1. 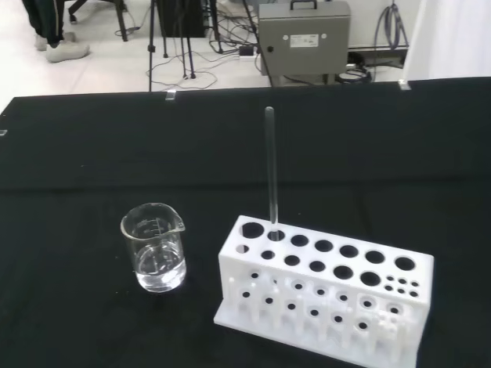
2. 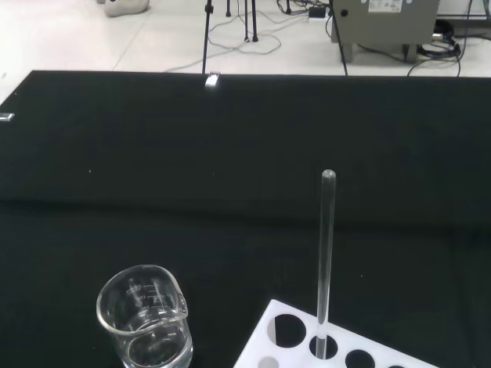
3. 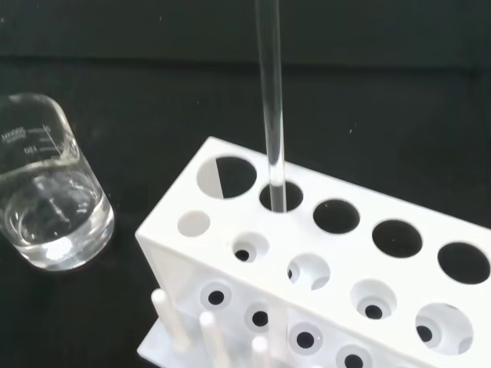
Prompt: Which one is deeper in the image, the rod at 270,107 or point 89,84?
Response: point 89,84

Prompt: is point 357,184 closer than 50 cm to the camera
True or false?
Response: true

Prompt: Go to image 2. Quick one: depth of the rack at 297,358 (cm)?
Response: 35.8 cm

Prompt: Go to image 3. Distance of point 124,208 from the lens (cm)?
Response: 34.7 cm

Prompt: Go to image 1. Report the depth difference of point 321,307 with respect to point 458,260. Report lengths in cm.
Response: -11.1 cm

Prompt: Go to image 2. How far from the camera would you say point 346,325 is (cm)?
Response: 47.0 cm

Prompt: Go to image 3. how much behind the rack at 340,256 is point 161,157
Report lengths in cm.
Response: 16.5 cm

